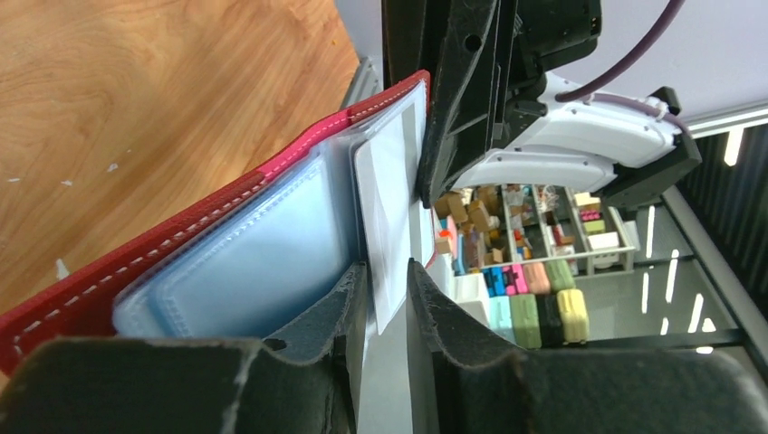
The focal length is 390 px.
left or right the thin red leather at (68, 311) = left
